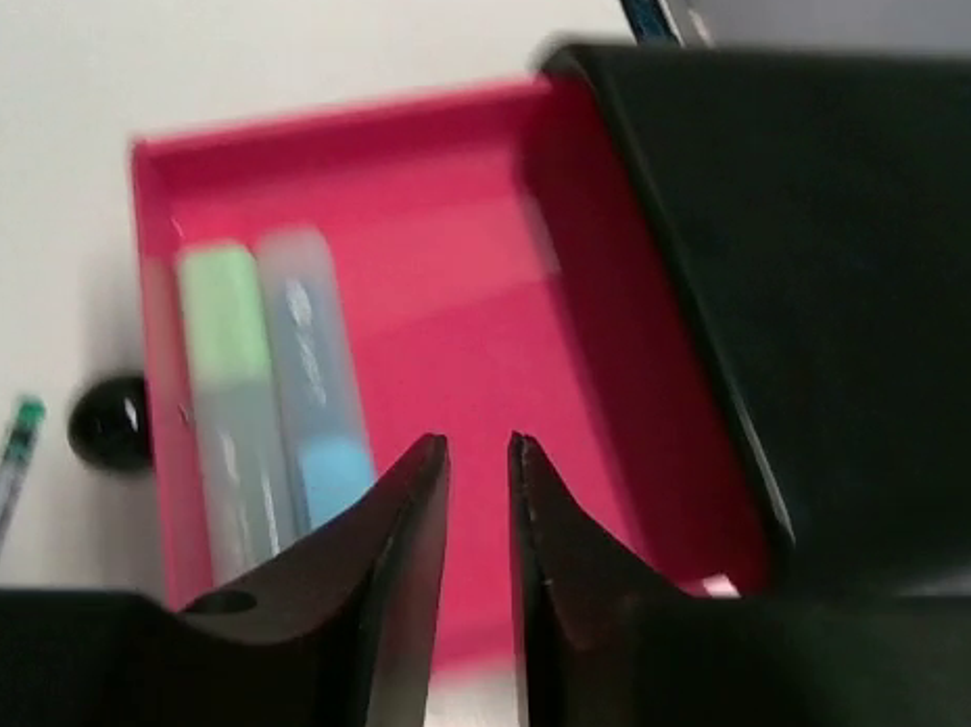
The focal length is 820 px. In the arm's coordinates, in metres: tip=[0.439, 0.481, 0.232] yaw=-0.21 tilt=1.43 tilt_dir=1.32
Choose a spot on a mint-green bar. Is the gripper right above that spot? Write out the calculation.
Mint-green bar: pixel (230, 374)
Spot straight below the gripper: (320, 664)
Offset right in the image ≈ -0.049 m
Offset up in the image ≈ 0.053 m
Image right, in the arm's axes = (cos(yaw), sin(yaw)) = (cos(-0.21), sin(-0.21)) = (0.978, -0.208)
Image up, in the arm's axes = (-sin(yaw), cos(yaw)) = (0.208, 0.978)
Move = offset right × image right + offset up × image up = -0.049 × (0.978, -0.208) + 0.053 × (0.208, 0.978) = (-0.037, 0.062) m
Target = tip + move = (0.439, 0.481) + (-0.037, 0.062) = (0.402, 0.543) m
Length of the move = √((-0.037)² + 0.062²) = 0.072 m
Lined up (within 0.02 m)? 0.072 ≥ 0.02, so no
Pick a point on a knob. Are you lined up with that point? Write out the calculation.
Knob: pixel (109, 420)
Spot straight below the gripper: (320, 664)
Offset right in the image ≈ -0.077 m
Offset up in the image ≈ 0.036 m
Image right, in the arm's axes = (cos(yaw), sin(yaw)) = (cos(-0.21), sin(-0.21)) = (0.978, -0.208)
Image up, in the arm's axes = (-sin(yaw), cos(yaw)) = (0.208, 0.978)
Move = offset right × image right + offset up × image up = -0.077 × (0.978, -0.208) + 0.036 × (0.208, 0.978) = (-0.068, 0.051) m
Target = tip + move = (0.439, 0.481) + (-0.068, 0.051) = (0.371, 0.532) m
Length of the move = √((-0.068)² + 0.051²) = 0.085 m
Lined up (within 0.02 m)? 0.085 ≥ 0.02, so no
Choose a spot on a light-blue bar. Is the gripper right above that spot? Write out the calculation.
Light-blue bar: pixel (314, 374)
Spot straight below the gripper: (320, 664)
Offset right in the image ≈ -0.026 m
Offset up in the image ≈ 0.056 m
Image right, in the arm's axes = (cos(yaw), sin(yaw)) = (cos(-0.21), sin(-0.21)) = (0.978, -0.208)
Image up, in the arm's axes = (-sin(yaw), cos(yaw)) = (0.208, 0.978)
Move = offset right × image right + offset up × image up = -0.026 × (0.978, -0.208) + 0.056 × (0.208, 0.978) = (-0.014, 0.060) m
Target = tip + move = (0.439, 0.481) + (-0.014, 0.060) = (0.425, 0.541) m
Length of the move = √((-0.014)² + 0.060²) = 0.062 m
Lined up (within 0.02 m)? 0.062 ≥ 0.02, so no
